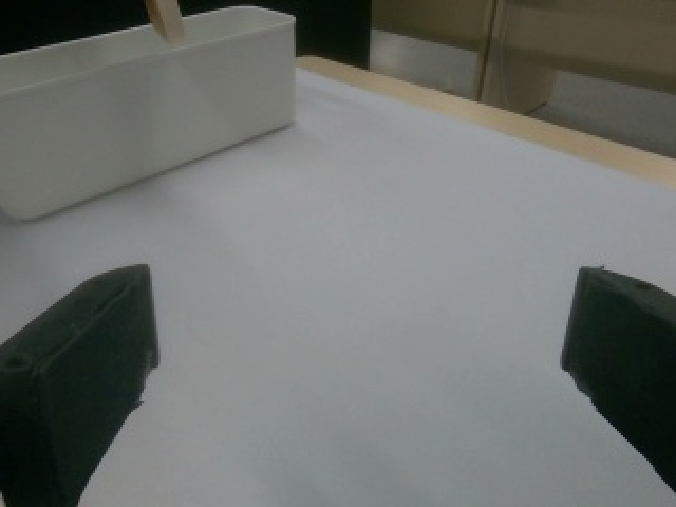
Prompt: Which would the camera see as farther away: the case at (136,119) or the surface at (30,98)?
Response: Comparing how far the case at (136,119) and the surface at (30,98) are from the camera, the farther is the case at (136,119).

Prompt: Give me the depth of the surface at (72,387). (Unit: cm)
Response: From the lens, the surface at (72,387) is about 6.1 cm away.

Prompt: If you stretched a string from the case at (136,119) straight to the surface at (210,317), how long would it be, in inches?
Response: In the real scene, the case at (136,119) and the surface at (210,317) are separated by 7.1 in, point to point.

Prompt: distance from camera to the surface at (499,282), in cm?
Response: The camera is separated from the surface at (499,282) by 27.4 cm.

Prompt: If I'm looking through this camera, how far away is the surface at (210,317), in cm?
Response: The surface at (210,317) appears at a camera distance of 25.5 cm.

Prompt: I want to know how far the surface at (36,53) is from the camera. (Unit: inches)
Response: The range from the camera to the surface at (36,53) is 14.1 in.

